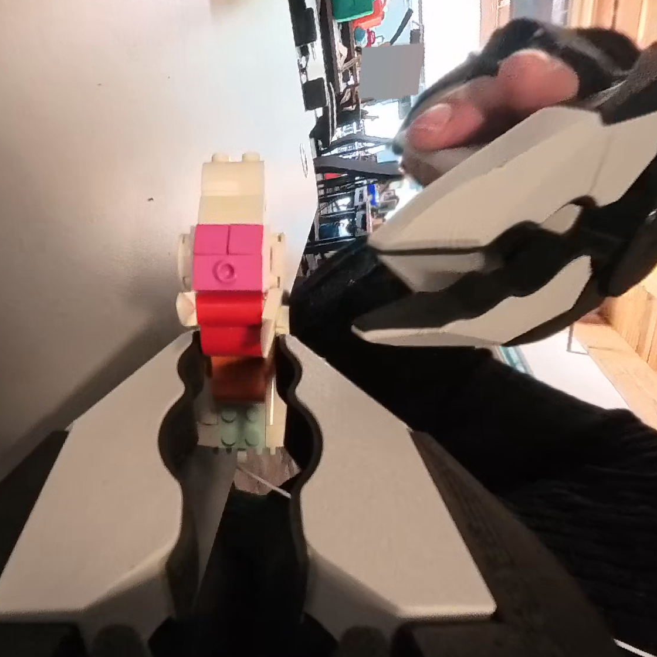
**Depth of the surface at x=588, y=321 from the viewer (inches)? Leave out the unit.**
219.9

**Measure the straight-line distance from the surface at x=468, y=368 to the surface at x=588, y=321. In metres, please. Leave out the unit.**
5.784

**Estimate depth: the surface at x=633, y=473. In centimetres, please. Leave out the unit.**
32.7

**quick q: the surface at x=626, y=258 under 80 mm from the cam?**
No.

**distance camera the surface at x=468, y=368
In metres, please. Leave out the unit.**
0.384

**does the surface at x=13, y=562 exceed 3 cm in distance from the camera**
Yes.

